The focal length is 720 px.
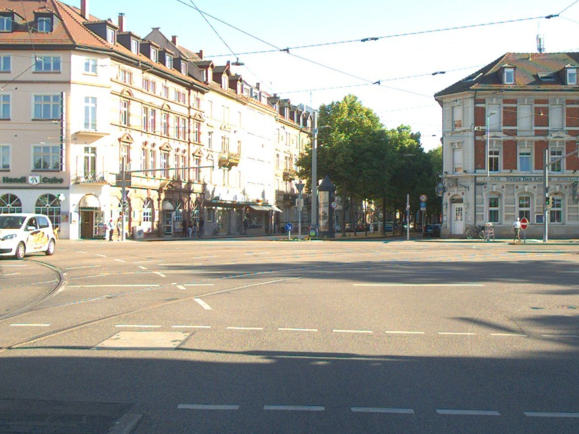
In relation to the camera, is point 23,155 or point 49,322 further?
point 23,155

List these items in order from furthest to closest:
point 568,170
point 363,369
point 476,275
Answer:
1. point 568,170
2. point 476,275
3. point 363,369

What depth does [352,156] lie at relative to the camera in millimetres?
68011

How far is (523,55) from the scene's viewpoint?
198ft

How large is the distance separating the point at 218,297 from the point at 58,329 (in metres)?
3.89

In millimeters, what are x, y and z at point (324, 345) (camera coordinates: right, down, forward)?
(406, 1422, 8344)

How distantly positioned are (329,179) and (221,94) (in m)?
21.1

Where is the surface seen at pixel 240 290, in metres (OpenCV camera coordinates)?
(-0.93, 1.34, 13.89)

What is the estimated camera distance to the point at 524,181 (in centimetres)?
5573

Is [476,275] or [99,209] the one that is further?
[99,209]

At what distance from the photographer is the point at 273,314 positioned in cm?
1067

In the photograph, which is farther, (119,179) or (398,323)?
(119,179)

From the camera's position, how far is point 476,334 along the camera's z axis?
9.22 m

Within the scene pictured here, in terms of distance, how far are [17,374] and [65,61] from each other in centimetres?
5371

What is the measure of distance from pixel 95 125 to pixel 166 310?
163 feet

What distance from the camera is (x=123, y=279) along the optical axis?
1632 cm

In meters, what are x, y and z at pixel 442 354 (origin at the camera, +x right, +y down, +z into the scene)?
(1.68, 1.44, 7.85)

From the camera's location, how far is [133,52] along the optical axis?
64.8 m

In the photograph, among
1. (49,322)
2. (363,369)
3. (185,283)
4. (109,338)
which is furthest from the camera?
(185,283)

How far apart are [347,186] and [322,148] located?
24.1 ft

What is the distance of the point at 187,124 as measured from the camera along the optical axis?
7210cm

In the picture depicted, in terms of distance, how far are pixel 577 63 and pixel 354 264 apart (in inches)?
1826

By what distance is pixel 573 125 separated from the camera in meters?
55.7
